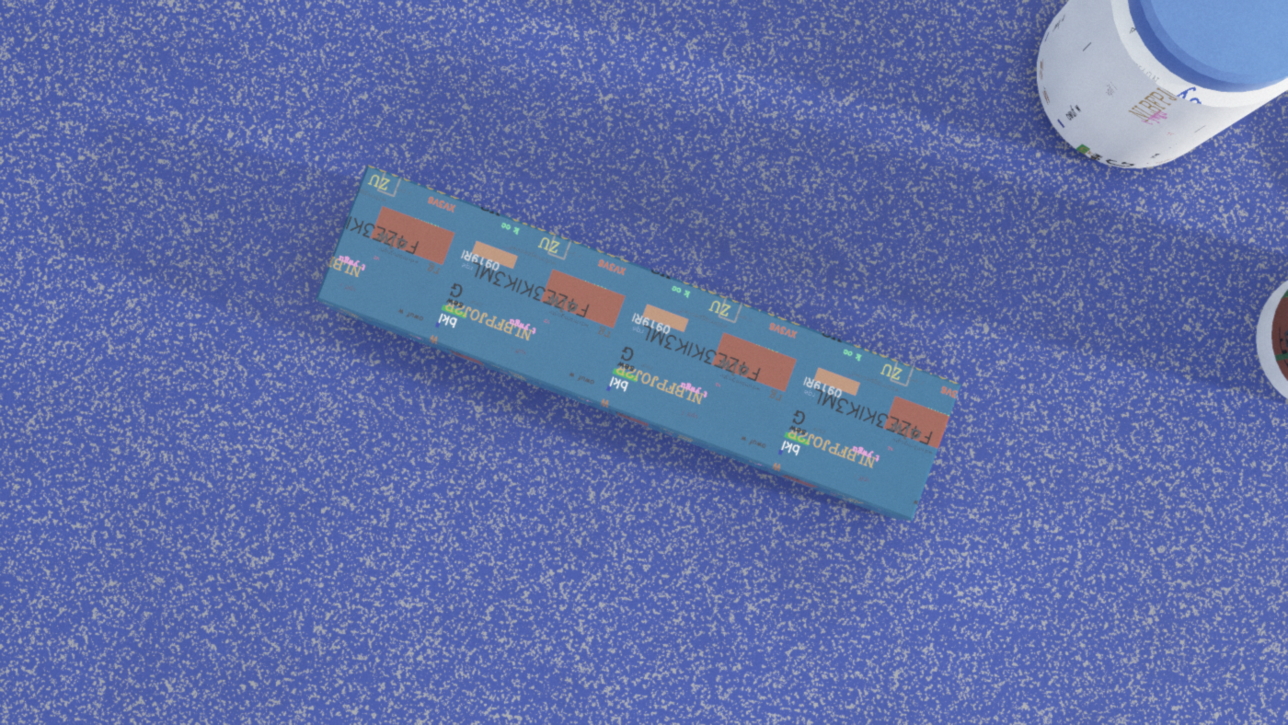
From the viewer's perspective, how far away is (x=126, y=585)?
606mm

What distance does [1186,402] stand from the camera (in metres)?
0.611

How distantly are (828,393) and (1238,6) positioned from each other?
0.534 feet

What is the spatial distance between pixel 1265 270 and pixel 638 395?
0.700ft

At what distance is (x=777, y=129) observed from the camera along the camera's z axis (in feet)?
2.025

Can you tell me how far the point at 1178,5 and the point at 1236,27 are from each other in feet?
0.053

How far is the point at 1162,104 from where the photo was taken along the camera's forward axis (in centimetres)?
52.7

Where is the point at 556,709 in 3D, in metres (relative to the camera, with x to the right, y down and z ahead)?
(-0.028, 0.111, 0.603)

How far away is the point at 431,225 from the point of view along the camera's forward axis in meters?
0.575

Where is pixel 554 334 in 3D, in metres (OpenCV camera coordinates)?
(-0.027, -0.009, 0.572)

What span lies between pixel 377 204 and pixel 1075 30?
0.709 feet

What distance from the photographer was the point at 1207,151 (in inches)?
24.30

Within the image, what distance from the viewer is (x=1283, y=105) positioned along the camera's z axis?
618 millimetres

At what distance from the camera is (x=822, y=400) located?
22.49 inches

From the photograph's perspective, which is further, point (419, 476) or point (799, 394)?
point (419, 476)

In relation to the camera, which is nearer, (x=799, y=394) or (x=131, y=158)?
(x=799, y=394)

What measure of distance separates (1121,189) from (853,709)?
19.1cm

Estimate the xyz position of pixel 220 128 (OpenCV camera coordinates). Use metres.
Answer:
(-0.139, -0.077, 0.616)

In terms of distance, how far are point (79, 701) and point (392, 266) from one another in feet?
0.576

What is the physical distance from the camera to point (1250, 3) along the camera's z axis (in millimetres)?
496
